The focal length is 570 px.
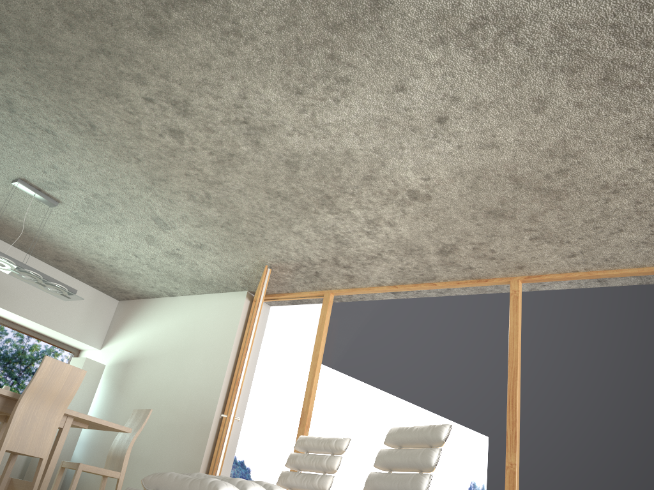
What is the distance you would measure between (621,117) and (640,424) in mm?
2156

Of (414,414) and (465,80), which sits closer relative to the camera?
(465,80)

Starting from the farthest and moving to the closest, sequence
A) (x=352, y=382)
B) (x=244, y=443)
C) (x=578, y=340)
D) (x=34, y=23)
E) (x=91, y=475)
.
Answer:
1. (x=244, y=443)
2. (x=91, y=475)
3. (x=352, y=382)
4. (x=578, y=340)
5. (x=34, y=23)

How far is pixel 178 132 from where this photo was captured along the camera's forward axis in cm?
382

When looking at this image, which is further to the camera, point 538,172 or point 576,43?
point 538,172

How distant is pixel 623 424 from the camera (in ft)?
12.7

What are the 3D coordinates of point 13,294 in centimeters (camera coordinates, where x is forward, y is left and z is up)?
(624, 346, -73)

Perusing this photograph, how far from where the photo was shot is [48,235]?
5.84 metres

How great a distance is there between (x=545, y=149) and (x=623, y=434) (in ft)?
6.77

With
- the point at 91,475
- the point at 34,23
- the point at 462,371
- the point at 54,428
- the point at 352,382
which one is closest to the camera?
the point at 34,23

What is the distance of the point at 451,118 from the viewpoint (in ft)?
10.6

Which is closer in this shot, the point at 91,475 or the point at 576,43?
the point at 576,43

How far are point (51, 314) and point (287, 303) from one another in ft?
9.09

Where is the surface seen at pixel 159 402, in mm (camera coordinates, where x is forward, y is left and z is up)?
(6062, 1788, -1867)

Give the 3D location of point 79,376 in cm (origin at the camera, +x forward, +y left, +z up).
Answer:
(415, 182, -109)

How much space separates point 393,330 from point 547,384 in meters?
1.42

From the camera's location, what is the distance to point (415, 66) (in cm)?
293

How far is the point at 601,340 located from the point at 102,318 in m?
5.69

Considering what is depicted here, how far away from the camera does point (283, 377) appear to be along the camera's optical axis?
21877 mm

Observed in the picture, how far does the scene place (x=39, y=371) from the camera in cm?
391

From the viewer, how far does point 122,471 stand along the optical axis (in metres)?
5.01

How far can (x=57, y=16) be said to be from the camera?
121 inches

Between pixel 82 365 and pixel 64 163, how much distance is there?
9.50 ft
